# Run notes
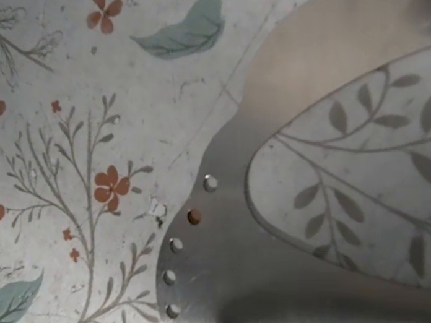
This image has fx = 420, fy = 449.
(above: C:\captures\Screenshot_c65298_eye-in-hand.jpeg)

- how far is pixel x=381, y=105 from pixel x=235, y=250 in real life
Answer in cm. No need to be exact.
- 5 cm
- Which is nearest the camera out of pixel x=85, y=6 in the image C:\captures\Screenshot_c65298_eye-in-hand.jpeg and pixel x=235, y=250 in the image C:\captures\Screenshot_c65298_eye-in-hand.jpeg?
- Pixel x=235, y=250 in the image C:\captures\Screenshot_c65298_eye-in-hand.jpeg
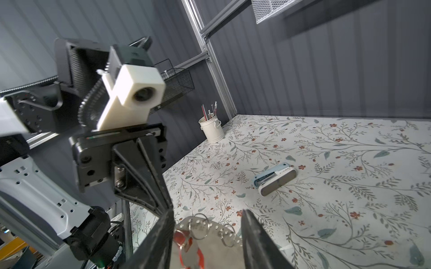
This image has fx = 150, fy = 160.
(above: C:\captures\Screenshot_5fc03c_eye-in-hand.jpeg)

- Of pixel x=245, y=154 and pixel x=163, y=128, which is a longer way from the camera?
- Pixel x=245, y=154
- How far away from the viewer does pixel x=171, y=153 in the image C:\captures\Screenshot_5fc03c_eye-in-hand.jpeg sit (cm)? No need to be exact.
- 81 cm
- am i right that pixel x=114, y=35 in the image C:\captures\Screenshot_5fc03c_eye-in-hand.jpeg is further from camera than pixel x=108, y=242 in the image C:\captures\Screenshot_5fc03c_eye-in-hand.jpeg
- Yes
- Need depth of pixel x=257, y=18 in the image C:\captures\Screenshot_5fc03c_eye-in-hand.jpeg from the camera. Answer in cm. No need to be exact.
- 44 cm
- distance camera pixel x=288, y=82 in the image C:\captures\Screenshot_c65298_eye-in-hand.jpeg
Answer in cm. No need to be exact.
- 11 cm
